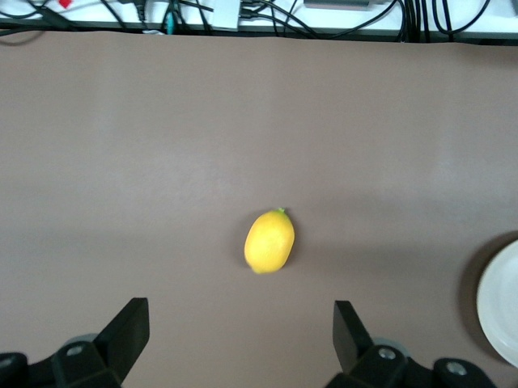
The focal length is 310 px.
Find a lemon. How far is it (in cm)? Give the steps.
Pixel: (270, 238)
Edge pixels: (257, 272), (282, 209)
Span in pixels = √((282 − 257)² + (272 − 209)²) = 68 px
Real span ≈ 9.3 cm
Distance = focal length × real span ÷ span in pixels = 310 × 9.3 ÷ 68 = 42.4 cm
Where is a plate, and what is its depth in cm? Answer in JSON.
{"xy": [497, 294], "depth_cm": 43.4}
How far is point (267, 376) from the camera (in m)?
0.468
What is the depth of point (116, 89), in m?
0.475
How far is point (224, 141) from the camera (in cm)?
46.7
